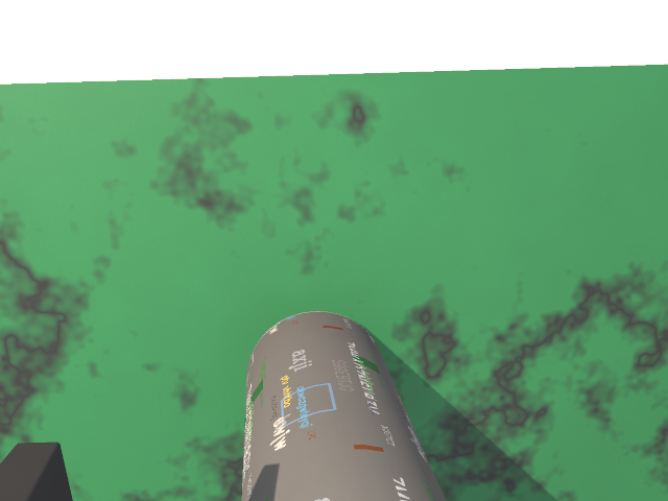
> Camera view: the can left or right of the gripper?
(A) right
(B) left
(B) left
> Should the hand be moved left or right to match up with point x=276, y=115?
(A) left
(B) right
(A) left
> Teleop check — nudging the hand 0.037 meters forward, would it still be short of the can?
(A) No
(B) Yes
(B) Yes
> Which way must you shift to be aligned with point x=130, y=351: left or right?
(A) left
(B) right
(A) left
